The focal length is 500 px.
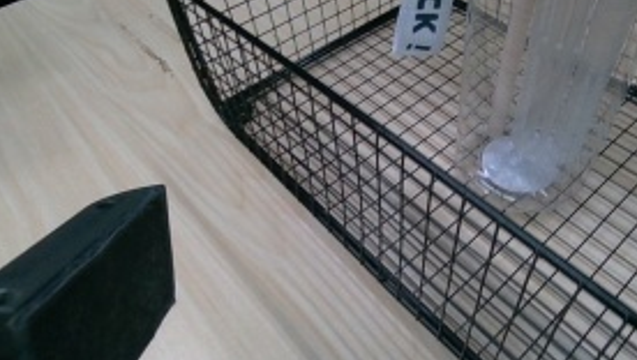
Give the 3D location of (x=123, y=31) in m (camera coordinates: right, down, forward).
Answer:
(-0.159, -0.123, 0.422)

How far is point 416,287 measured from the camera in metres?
0.238

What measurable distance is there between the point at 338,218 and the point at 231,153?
0.085 m

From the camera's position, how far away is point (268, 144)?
312 mm

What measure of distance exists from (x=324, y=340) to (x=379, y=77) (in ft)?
0.612

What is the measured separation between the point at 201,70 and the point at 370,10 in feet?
0.530

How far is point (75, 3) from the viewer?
459mm

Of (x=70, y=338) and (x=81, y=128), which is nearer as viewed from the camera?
(x=70, y=338)

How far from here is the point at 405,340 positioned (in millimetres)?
226

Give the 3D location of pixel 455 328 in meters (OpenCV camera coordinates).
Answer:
(0.061, 0.066, 0.221)

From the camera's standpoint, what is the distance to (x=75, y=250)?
2.74 inches

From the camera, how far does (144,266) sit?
8.2 centimetres

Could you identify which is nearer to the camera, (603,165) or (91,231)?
(91,231)

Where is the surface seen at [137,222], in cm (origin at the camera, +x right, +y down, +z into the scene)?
(-2.8, 0.7, 8.0)

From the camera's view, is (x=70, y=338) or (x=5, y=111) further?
(x=5, y=111)

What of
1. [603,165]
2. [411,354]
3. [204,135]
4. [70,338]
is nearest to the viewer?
[70,338]

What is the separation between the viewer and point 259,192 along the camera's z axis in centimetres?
29.2

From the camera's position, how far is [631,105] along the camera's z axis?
29.6 centimetres

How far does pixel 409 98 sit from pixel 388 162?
5.9 cm

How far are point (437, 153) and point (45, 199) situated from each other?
233mm

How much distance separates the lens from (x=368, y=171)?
29.0 centimetres

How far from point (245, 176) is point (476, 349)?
0.523 ft

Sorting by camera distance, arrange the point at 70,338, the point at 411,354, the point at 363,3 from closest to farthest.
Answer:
1. the point at 70,338
2. the point at 411,354
3. the point at 363,3
